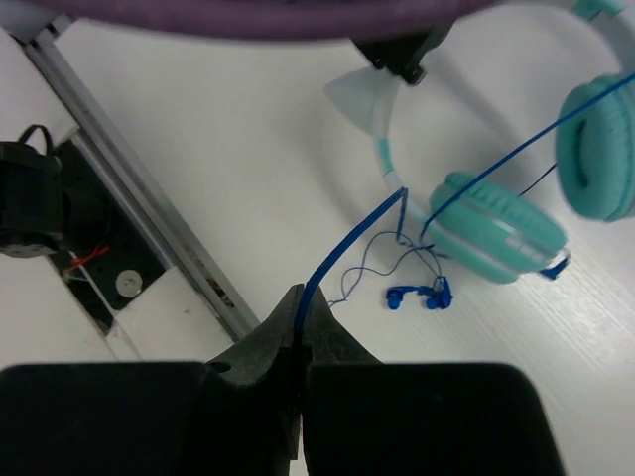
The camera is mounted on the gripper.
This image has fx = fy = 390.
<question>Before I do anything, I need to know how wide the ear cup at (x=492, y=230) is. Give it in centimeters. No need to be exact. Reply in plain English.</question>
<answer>7 centimeters or so.</answer>
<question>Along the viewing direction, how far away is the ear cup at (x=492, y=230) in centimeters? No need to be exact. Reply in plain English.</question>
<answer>It's 24 centimeters away.</answer>
